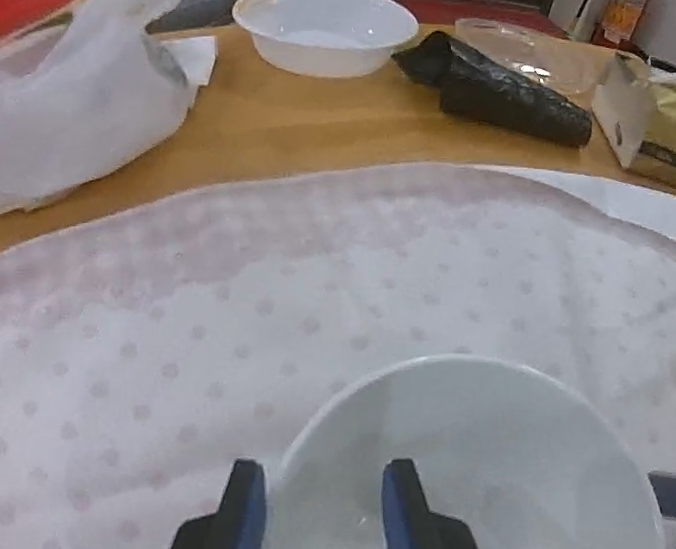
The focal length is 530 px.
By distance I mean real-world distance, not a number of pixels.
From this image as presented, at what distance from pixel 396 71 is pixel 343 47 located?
0.068 m

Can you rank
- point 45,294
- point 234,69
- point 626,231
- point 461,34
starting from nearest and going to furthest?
point 45,294, point 626,231, point 234,69, point 461,34

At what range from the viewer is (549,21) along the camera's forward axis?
190.4cm

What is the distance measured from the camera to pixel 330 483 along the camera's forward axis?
14.4cm

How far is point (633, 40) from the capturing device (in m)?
1.691

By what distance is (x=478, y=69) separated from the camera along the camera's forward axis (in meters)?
0.337

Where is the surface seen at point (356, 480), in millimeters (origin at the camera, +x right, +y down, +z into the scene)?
(6, 62, 151)

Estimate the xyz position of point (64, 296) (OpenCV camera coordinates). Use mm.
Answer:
(-126, 8, 221)

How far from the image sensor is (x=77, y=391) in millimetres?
194

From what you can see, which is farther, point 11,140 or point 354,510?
point 11,140

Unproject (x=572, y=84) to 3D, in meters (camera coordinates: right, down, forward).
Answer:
(0.218, -0.183, 0.439)

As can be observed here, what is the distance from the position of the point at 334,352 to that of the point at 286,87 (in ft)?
0.724

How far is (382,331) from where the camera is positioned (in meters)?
0.230

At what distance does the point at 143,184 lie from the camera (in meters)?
0.277

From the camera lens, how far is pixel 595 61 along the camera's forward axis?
50.2 centimetres

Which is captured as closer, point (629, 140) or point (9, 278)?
point (9, 278)

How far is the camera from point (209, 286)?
0.768ft

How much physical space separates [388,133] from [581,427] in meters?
0.239

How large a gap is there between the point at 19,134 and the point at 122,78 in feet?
0.180

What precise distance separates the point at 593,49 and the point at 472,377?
1.795 feet

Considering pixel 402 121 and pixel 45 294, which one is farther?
pixel 402 121

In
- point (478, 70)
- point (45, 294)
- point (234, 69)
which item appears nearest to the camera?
point (45, 294)

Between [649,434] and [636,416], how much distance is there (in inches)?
0.44
